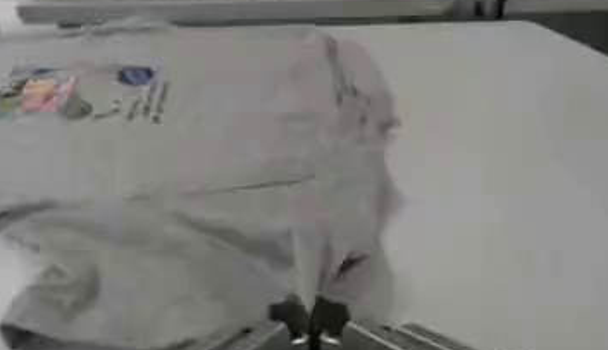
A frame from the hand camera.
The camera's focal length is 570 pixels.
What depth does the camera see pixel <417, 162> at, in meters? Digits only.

0.354

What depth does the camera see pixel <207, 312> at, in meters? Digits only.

0.223

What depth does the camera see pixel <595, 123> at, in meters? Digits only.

0.414

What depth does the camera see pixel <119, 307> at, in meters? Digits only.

0.225

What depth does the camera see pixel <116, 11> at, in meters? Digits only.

1.151

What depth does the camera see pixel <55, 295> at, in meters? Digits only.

0.227

